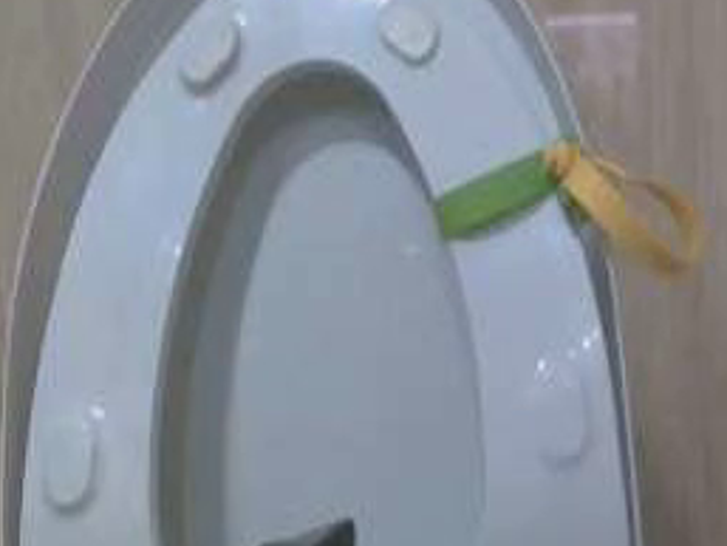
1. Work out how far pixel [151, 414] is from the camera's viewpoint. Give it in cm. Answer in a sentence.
The distance from the camera to pixel [151, 414] is 58.6 cm.
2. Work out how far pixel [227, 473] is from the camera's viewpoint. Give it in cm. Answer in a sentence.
The distance from the camera to pixel [227, 473] is 64.2 cm.
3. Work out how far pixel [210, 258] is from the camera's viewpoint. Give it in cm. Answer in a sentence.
The distance from the camera to pixel [210, 258] is 62.2 cm.
